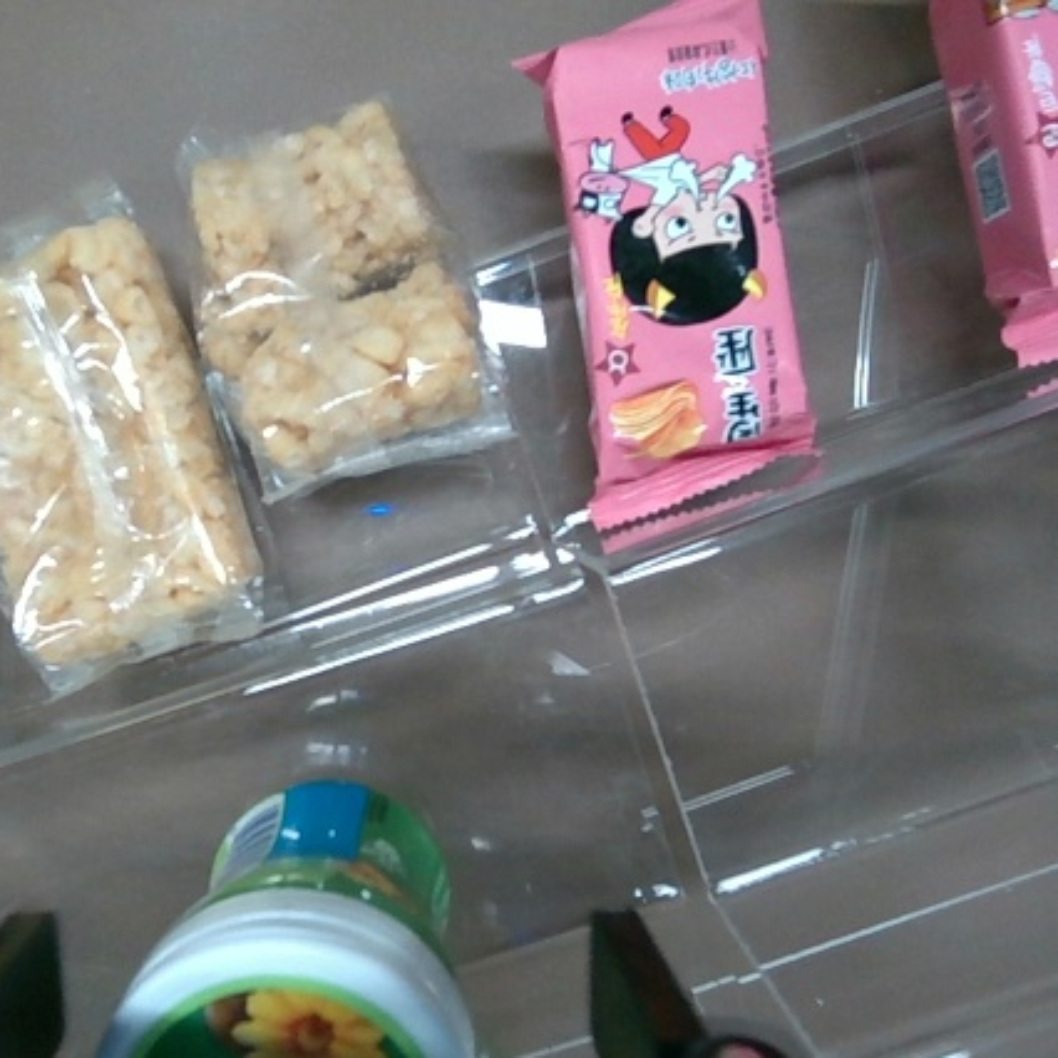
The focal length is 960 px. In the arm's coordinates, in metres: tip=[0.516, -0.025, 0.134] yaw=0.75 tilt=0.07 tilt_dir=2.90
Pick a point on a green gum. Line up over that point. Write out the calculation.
Green gum: at (291, 1044)
Where the gripper would land: (333, 926)
Gap right in the picture ≈ -0.003 m
Gap up in the picture ≈ -0.004 m
Picture right, in the arm's axes = (cos(yaw), sin(yaw)) = (cos(0.75), sin(0.75)) = (0.732, 0.682)
Picture up, in the arm's axes = (-sin(yaw), cos(yaw)) = (-0.682, 0.732)
Move = gap right * picture right + gap up * picture up = -0.003 * (0.732, 0.682) + (-0.004) * (-0.682, 0.732) = (0.001, -0.005) m
Goal = tip + move = (0.516, -0.025) + (0.001, -0.005) = (0.517, -0.030) m
Length of the move = sqrt(0.001^2 + (-0.005)^2) = 0.005 m
Already lined up (within 0.02 m)? 0.005 < 0.02, so yes
